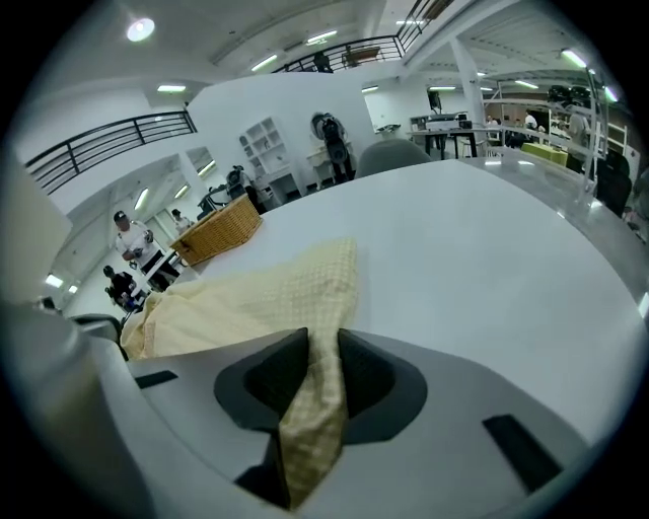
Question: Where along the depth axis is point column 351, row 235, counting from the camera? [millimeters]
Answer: 217 mm

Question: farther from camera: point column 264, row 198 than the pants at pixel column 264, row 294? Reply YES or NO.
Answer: YES

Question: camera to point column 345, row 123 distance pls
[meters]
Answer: 2.580 m

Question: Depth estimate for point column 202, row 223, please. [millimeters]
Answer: 362 mm

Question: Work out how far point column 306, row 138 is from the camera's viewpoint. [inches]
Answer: 110.4 in

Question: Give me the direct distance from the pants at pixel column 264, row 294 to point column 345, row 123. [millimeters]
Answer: 3752 mm

